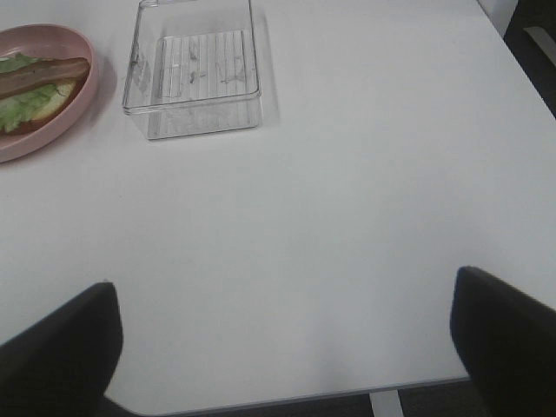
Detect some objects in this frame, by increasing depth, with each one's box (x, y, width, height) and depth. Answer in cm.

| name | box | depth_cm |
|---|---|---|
| sandwich | [0, 54, 90, 82] | 46.4 |
| clear plastic container | [122, 0, 139, 140] | 50.8 |
| pink plate | [0, 24, 98, 138] | 53.2 |

